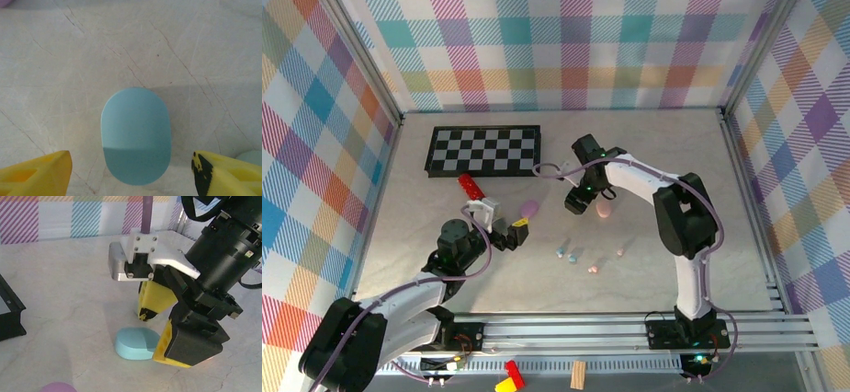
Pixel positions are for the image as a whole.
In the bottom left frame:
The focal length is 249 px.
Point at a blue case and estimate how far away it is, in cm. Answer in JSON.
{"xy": [134, 344], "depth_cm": 30.0}
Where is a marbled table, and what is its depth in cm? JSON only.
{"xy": [89, 300], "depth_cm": 40.2}
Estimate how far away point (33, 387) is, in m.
0.258
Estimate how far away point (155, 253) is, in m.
0.217
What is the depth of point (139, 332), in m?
0.318
